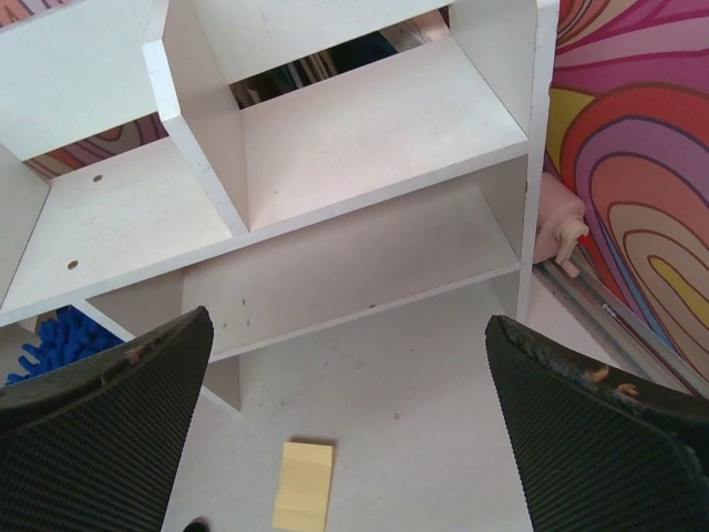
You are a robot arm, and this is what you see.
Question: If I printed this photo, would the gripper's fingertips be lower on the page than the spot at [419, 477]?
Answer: no

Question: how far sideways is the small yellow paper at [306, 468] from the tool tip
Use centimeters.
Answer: 4.4 cm left

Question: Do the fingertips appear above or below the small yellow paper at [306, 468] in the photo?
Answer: above

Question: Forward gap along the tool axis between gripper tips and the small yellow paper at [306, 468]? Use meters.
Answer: 0.041 m

